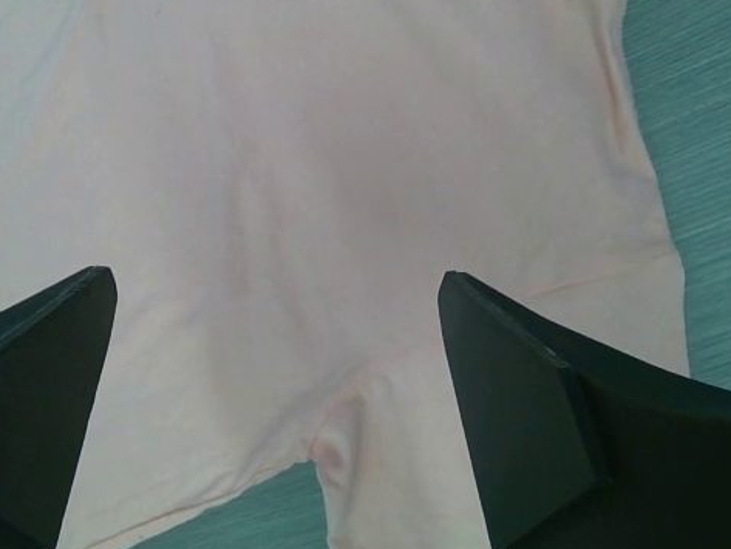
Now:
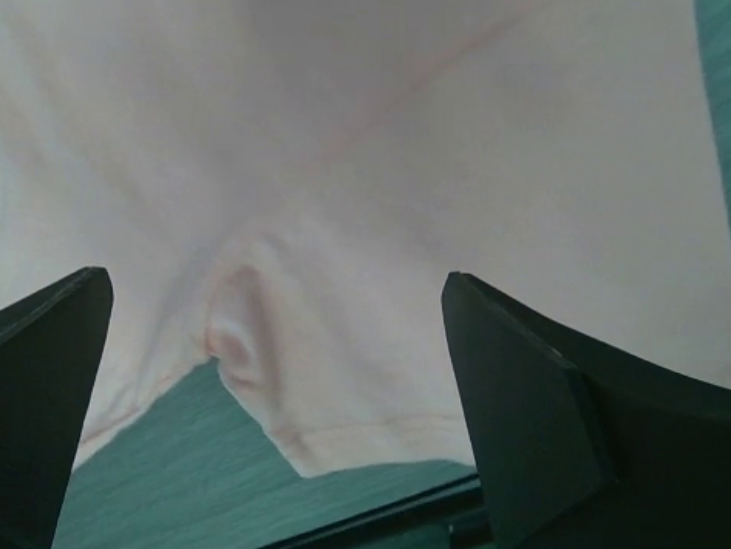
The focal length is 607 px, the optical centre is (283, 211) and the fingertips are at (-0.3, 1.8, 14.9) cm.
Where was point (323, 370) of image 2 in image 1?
[392, 494]
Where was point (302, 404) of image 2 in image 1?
[362, 523]
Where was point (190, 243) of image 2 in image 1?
[328, 367]
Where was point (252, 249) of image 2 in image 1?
[369, 385]
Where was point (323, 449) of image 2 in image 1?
out of view
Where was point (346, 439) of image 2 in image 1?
out of view
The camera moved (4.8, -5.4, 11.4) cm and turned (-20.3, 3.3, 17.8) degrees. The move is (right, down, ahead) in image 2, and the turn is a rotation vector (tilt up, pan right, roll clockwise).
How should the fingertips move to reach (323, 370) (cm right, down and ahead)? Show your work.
In image 1: (392, 494)
Lens distortion: small
Corrected for the turn = (392, 494) rotated by (20.3, -3.3, -17.8) degrees = (391, 226)
Parallax in y = 226 - 370 = -144 px
Pixels from centre = 226 - 211 = 15 px
Depth = (focal length × move down - pixels from centre × move ahead) / parallax = (607 × (-5.4) - 15 × 11.4) / (-144) = (-3277.8 - 171) / (-144) = -3448.8 / (-144) = 24.0 cm
Right of the camera = (x - centre x) × depth / focal length = (323 - 283) × 24.0 / 607 = 1.6 cm
Down from the camera = (y - centre y) × depth / focal length = (370 - 211) × 24.0 / 607 = 6.3 cm
Offset = (right, down, depth) - fingertips = (1.6, 6.3, 24.0) - (-0.3, 1.8, 14.9) = (1.9, 4.5, 9.1) cm
Between the fingers? no
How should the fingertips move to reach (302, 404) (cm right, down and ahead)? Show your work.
In image 1: (362, 523)
Lens distortion: small
Corrected for the turn = (362, 523) rotated by (20.3, -3.3, -17.8) degrees = (372, 257)
Parallax in y = 257 - 404 = -147 px
Pixels from centre = 257 - 211 = 46 px
Depth = (focal length × move down - pixels from centre × move ahead) / parallax = (607 × (-5.4) - 46 × 11.4) / (-147) = (-3277.8 - 524.4) / (-147) = -3802.2 / (-147) = 25.9 cm
Right of the camera = (x - centre x) × depth / focal length = (302 - 283) × 25.9 / 607 = 0.8 cm
Down from the camera = (y - centre y) × depth / focal length = (404 - 211) × 25.9 / 607 = 8.2 cm
Offset = (right, down, depth) - fingertips = (0.8, 8.2, 25.9) - (-0.3, 1.8, 14.9) = (1.1, 6.4, 11.0) cm
Between the fingers? no
